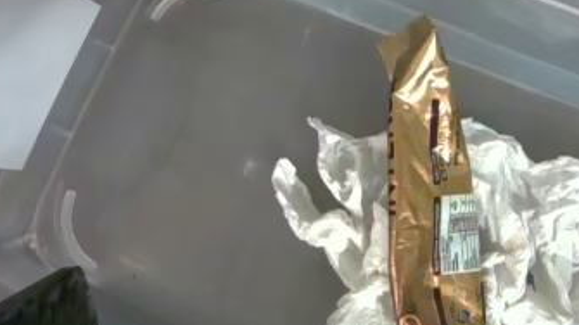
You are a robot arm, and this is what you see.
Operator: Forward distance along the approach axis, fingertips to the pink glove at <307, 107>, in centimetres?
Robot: no pink glove in this image
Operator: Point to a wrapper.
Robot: <424, 182>
